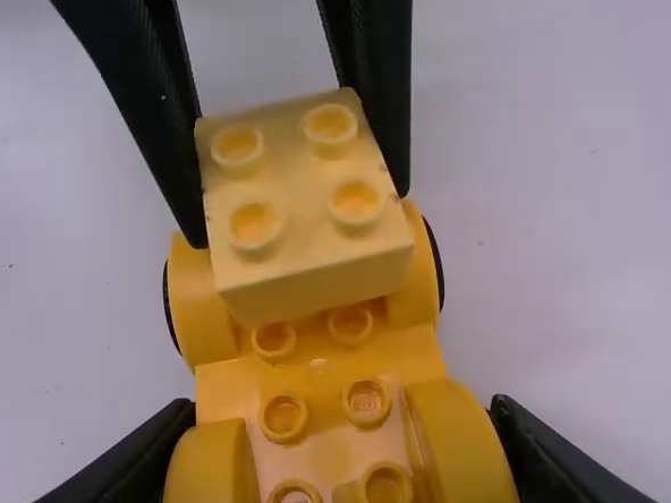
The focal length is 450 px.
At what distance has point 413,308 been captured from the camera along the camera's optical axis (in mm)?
93

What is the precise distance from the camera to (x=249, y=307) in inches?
2.94

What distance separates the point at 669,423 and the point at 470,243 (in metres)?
0.06

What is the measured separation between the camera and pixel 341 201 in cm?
7.5

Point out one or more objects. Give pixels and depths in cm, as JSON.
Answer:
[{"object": "pale block", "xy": [303, 198], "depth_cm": 7.5}]

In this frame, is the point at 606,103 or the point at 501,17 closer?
the point at 606,103

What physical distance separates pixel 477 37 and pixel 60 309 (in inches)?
7.10

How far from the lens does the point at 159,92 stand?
0.224ft

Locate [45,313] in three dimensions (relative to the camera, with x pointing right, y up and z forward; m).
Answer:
(-0.080, -0.017, 0.123)

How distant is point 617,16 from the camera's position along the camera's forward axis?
18.6 centimetres

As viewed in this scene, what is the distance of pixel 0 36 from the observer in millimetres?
200

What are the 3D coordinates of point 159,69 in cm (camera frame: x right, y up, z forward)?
(-2.7, 2.8, 6.8)

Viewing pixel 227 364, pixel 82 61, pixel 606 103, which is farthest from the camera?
pixel 82 61

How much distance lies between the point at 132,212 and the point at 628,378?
5.75 inches

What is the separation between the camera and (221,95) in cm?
17.0

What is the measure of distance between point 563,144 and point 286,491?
0.14m

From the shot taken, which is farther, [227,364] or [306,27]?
[306,27]

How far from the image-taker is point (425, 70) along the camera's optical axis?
0.17 m
